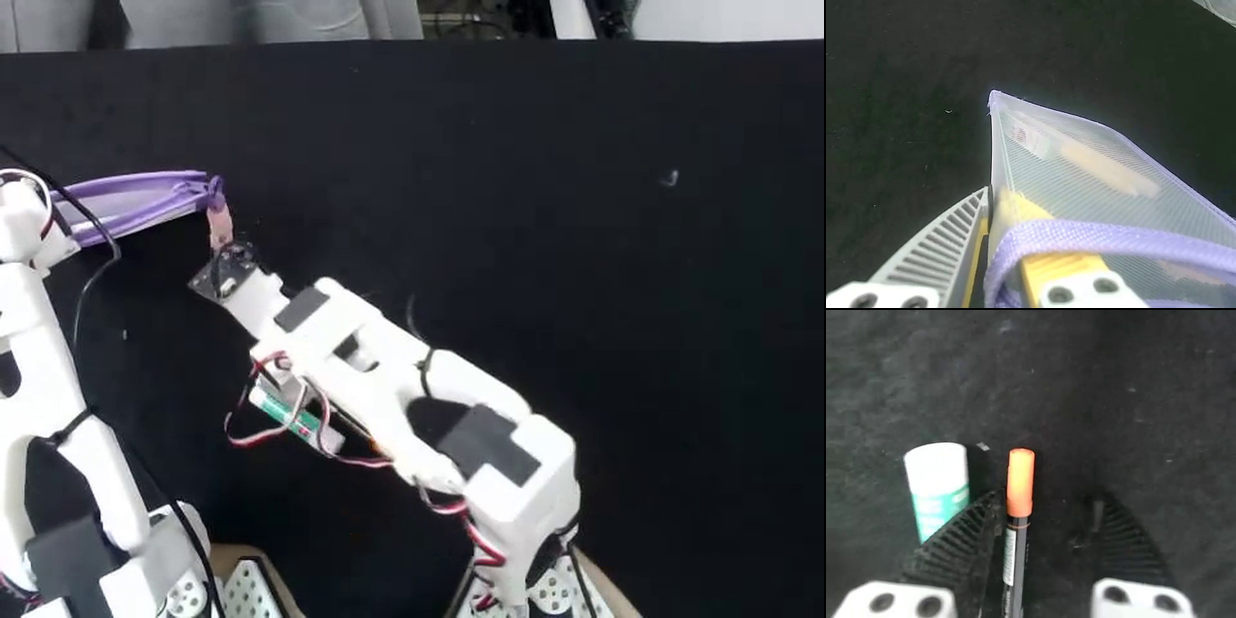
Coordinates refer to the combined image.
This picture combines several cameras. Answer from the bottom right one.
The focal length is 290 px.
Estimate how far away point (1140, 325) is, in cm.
9.8
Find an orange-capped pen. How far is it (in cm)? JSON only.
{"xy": [1017, 483], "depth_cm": 11.1}
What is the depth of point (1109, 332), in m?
0.10
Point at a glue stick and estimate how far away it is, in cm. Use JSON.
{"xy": [938, 480], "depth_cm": 10.2}
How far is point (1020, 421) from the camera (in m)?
0.11
